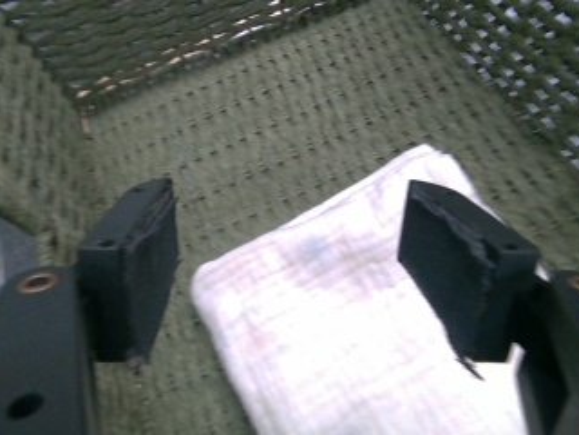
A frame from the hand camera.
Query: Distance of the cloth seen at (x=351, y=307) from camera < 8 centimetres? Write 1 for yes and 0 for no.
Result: 0
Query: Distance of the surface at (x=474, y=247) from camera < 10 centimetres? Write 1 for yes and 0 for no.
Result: 1
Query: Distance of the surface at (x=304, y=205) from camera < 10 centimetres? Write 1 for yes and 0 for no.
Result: 0
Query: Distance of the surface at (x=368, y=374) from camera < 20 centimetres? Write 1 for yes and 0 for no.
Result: 1
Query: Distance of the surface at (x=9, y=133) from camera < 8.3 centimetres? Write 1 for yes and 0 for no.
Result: 0
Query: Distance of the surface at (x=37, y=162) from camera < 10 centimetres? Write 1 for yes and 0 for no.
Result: 0
